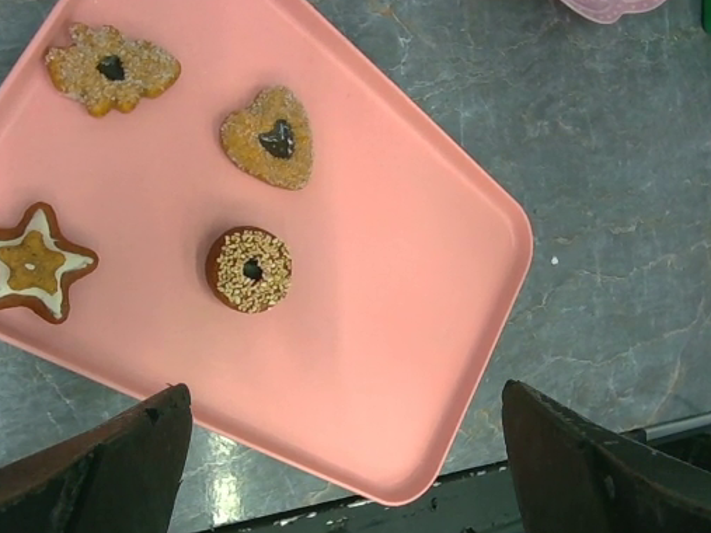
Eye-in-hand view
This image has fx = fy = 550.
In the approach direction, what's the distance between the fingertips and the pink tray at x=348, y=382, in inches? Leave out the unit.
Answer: 4.3
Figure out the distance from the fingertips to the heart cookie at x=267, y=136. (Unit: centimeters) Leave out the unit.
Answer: 18.3
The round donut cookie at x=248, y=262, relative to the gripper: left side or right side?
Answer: left
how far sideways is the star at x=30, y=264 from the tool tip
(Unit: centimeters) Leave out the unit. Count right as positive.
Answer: -13.3
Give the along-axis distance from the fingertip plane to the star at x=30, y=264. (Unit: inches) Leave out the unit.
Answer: 3.5
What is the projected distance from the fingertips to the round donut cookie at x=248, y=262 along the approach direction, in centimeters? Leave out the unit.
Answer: 12.7
